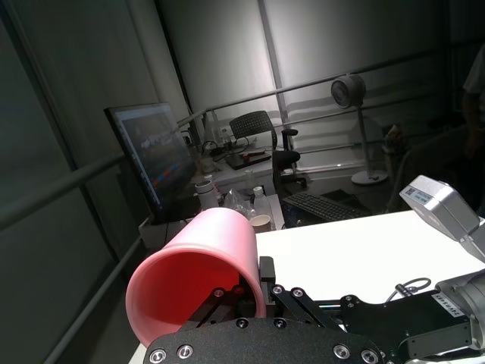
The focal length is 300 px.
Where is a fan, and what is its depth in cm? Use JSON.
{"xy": [351, 94], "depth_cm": 242.5}
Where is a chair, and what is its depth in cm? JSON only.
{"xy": [253, 123], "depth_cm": 294.8}
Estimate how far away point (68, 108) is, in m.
1.246
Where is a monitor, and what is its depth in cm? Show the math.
Position in the image: (148, 155)
Edges: (135, 105), (178, 195)
Span in the image = sqrt((178 - 135)**2 + (195 - 105)**2) = 100 px
Actual span ~ 35.7 cm
Distance from the camera = focal length * actual span / span in the image = 300 * 35.7 / 100 = 107.1 cm
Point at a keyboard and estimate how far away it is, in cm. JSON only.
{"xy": [326, 205], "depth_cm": 120.4}
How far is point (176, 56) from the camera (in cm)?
314.8
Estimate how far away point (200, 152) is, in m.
2.212
